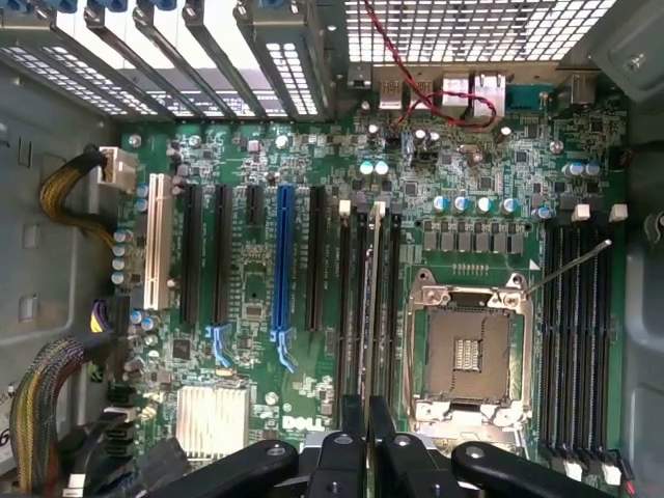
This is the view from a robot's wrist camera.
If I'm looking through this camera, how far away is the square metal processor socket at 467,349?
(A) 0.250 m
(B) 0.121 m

A

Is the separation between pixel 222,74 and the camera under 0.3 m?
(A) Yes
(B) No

A

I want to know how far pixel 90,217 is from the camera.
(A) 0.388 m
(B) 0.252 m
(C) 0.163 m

B

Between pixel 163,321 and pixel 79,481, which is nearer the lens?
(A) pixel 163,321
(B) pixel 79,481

B

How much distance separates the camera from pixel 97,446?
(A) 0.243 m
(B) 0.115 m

A

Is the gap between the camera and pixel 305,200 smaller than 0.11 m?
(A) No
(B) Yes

A

